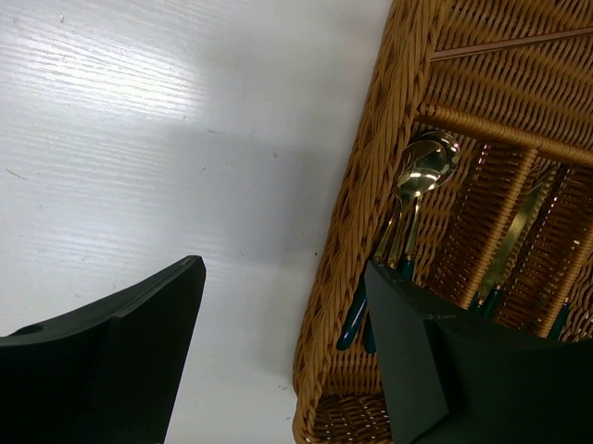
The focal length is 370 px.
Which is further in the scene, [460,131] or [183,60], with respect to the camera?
[460,131]

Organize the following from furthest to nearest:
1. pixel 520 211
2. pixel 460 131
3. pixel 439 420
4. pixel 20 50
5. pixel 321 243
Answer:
pixel 520 211, pixel 321 243, pixel 460 131, pixel 20 50, pixel 439 420

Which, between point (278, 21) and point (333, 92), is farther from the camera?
point (333, 92)

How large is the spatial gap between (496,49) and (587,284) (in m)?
0.253

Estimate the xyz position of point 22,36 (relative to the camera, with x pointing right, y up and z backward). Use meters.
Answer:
(-0.155, 0.107, -0.204)

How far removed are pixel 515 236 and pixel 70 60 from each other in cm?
35.7

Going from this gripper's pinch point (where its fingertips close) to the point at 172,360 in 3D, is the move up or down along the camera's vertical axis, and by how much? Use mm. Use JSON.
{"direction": "down", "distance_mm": 27}

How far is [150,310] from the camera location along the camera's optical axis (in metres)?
0.098

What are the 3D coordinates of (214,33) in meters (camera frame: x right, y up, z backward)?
(-0.051, 0.119, -0.224)

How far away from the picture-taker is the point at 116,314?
8.4 centimetres

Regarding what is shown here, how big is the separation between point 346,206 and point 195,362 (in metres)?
0.181

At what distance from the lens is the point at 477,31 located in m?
0.251

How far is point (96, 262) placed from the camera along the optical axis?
0.258 metres

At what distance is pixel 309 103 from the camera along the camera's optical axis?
9.85 inches

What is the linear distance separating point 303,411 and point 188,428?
129 mm

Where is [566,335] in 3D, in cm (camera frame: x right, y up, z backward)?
(27.2, -11.1, -36.2)

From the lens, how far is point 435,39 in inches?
7.71

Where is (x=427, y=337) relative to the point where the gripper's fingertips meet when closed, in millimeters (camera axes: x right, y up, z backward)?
(35, -8, 71)

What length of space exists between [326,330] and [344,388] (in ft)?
0.414

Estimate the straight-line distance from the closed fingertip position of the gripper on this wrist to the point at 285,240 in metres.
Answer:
0.133

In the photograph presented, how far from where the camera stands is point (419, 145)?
0.250 meters

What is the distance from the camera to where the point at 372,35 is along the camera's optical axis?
0.797 ft

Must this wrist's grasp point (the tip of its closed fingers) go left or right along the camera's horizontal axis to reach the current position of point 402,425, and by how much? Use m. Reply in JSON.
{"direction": "right", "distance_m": 0.035}

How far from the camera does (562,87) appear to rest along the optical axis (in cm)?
27.9

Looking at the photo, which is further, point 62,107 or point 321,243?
point 321,243

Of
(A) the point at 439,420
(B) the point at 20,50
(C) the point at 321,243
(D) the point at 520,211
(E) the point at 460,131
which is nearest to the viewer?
(A) the point at 439,420

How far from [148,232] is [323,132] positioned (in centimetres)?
14.3
